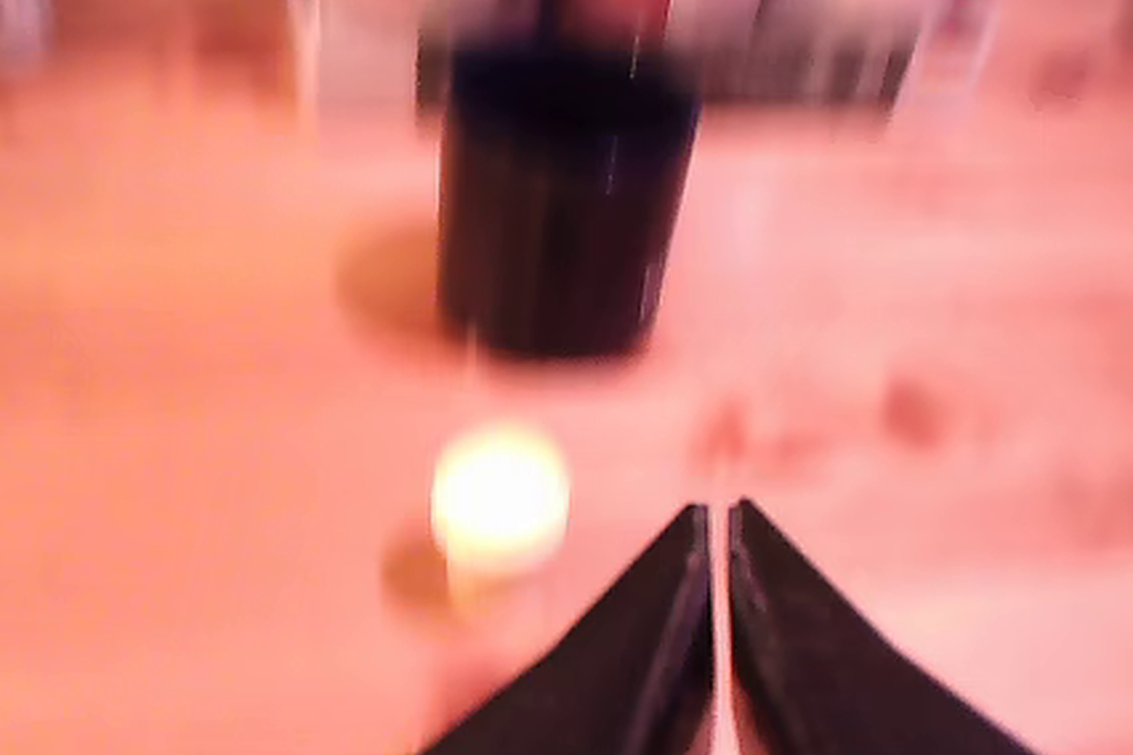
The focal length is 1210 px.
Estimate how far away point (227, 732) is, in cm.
29.9
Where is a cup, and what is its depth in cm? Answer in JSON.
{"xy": [543, 184], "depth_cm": 35.8}
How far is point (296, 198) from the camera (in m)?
0.449
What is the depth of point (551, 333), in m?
0.399
